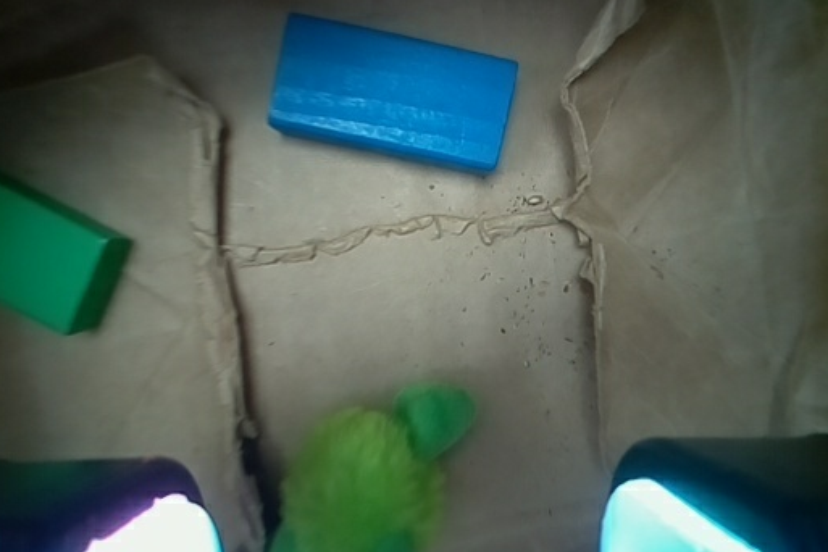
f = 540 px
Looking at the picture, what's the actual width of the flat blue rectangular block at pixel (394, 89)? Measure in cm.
3.1 cm.

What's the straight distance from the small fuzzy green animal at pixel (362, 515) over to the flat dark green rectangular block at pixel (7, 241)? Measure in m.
0.120 m.

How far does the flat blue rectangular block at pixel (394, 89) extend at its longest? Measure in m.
0.062 m.

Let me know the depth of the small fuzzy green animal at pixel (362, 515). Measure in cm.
12.6 cm.

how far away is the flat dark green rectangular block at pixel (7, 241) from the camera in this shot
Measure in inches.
5.5 in.

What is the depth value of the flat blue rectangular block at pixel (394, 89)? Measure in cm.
13.8 cm.

